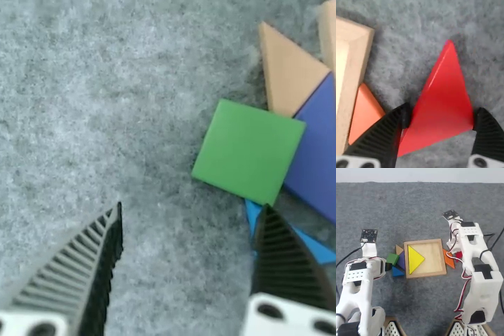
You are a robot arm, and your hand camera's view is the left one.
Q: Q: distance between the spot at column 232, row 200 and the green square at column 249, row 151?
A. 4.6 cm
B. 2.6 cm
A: B
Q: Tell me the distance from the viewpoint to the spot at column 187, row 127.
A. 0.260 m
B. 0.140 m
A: B
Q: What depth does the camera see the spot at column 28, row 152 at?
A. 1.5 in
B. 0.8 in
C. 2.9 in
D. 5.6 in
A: D
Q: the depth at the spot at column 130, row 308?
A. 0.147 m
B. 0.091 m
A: A
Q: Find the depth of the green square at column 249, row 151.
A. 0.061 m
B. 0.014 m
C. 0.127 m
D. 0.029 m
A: C
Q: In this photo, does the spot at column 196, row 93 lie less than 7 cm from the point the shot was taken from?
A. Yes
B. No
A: B
